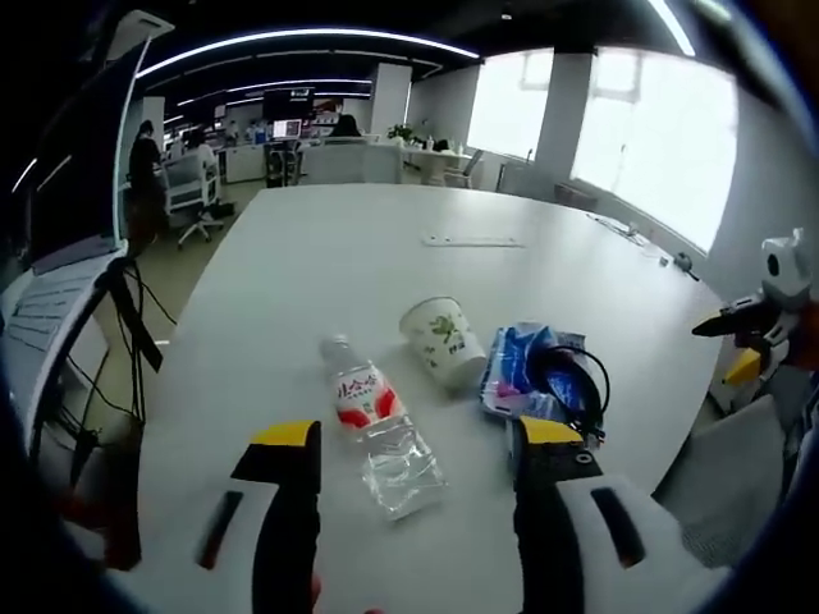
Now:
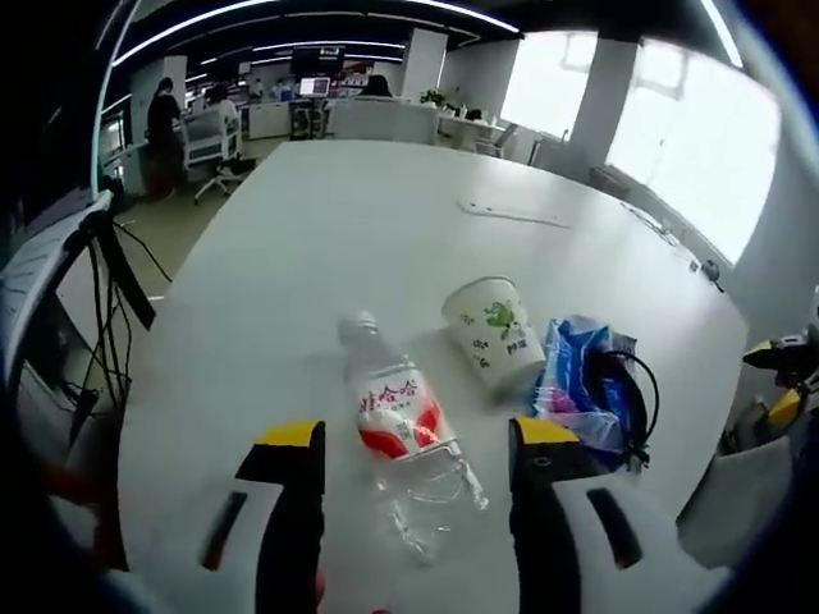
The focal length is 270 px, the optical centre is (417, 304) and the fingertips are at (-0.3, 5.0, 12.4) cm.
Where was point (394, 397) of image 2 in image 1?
[360, 386]
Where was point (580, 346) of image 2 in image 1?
[524, 345]
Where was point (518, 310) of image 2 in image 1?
[459, 320]
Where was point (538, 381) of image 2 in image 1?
[485, 377]
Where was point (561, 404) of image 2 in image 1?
[504, 393]
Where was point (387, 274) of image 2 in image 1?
[357, 303]
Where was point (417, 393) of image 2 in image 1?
[377, 383]
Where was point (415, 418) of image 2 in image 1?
[375, 399]
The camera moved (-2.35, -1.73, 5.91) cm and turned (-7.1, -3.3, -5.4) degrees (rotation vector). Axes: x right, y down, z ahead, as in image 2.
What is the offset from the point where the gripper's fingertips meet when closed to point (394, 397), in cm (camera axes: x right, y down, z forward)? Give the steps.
Same point in image 1: (360, 386)
Lens distortion: small
With the camera's turn undone = (360, 386) rotated by (7.1, 3.3, 5.4) degrees = (372, 345)
Shift in y = 345 - 397 = -52 px
Pixels from centre = 345 - 304 = 41 px
Depth = (focal length * move down - pixels from centre * move ahead) / shift = (270 * (-1.73) - 41 * 5.91) / (-52) = (-467.1 - 242.31) / (-52) = -709.41 / (-52) = 13.6 cm
Right of the camera ≈ -1.2 cm
Down from the camera ≈ 4.9 cm
From the fingertips = (right, down, depth) - fingertips = (-1.2, 4.9, 13.6) - (-0.3, 5.0, 12.4) = (-0.9, -0.1, 1.2) cm
Would closing now pinch that exact spot? maybe
